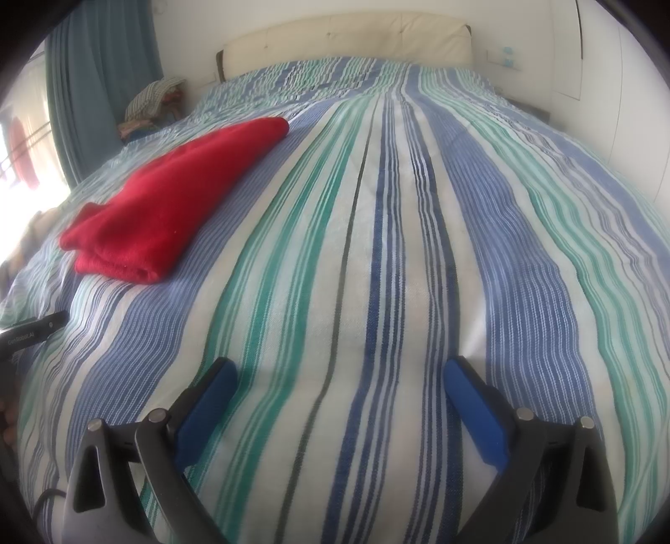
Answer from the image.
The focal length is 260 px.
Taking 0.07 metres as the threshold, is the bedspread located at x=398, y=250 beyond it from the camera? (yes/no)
yes

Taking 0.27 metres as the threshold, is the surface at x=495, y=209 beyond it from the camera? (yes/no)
no

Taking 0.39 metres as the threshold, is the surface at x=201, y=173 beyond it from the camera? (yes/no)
no

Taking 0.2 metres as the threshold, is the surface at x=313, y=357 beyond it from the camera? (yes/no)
no

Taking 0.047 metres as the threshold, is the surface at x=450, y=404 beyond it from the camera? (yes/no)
yes

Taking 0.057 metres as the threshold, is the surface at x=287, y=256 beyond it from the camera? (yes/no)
yes

